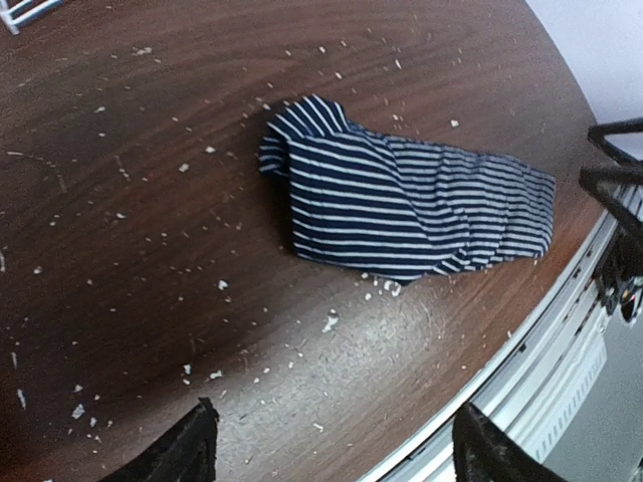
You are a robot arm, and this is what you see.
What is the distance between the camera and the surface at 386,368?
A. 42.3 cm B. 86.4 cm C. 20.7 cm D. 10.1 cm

C

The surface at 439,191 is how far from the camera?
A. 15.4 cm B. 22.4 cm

B

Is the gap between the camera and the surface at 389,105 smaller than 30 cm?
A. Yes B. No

A

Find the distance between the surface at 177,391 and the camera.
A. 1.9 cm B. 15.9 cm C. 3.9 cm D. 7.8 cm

B

